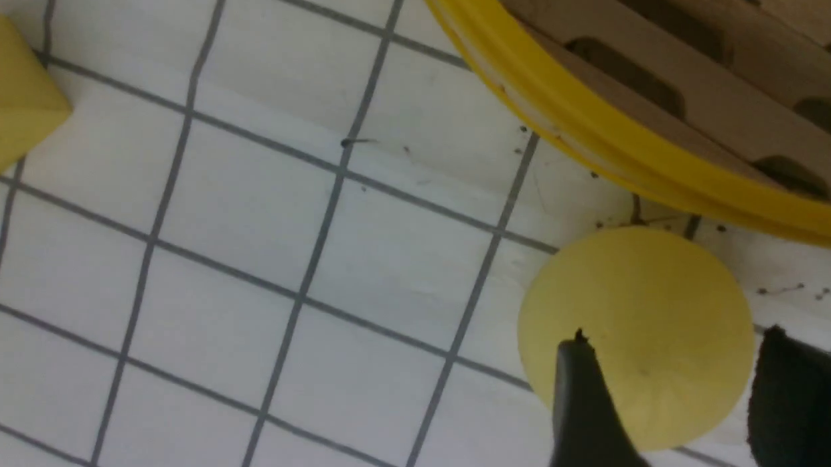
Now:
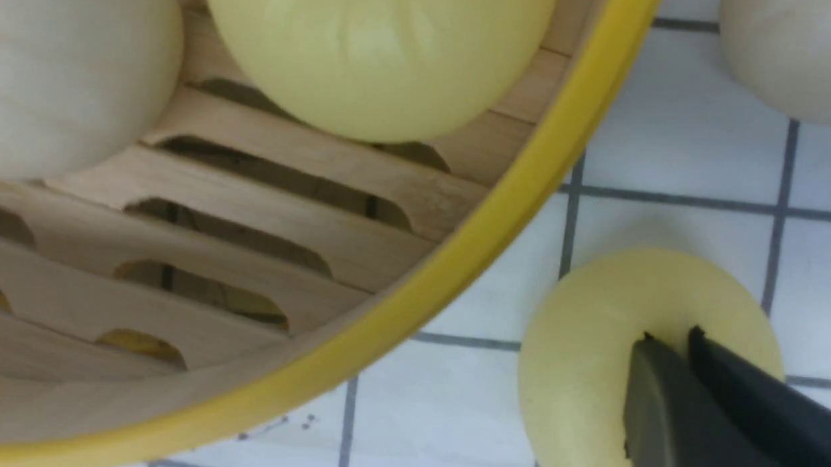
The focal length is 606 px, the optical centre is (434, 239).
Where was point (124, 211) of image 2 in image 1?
[826, 49]
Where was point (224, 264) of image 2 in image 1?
out of view
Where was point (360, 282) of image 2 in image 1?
out of view
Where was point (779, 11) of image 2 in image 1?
out of view
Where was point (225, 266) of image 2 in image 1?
out of view
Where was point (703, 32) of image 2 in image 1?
out of view
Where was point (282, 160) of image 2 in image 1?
out of view
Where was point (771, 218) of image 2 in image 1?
out of view
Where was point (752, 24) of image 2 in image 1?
out of view
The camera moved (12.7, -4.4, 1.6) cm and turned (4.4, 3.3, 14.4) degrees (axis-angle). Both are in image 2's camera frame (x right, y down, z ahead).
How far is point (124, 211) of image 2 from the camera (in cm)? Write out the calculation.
Match in image 1: (826, 49)
Lens distortion: small
Corrected for the turn = (826, 49) rotated by (-4.4, -3.3, -14.4) degrees = (720, 22)
Shift in x = 720 − 124 = 596 px
Pixels from centre = 720 − 434 = 286 px
Depth = (focal length × move right − pixels from centre × move ahead) / shift = (606 × 12.7 − 286 × 1.6) / 596 = (7696.2 − 457.6) / 596 = 7238.6 / 596 = 12.1 cm
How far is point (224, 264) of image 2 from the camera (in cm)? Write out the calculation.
Match in image 1: out of view, so can't triangulate
Depth by eye ≈ 12.2 cm
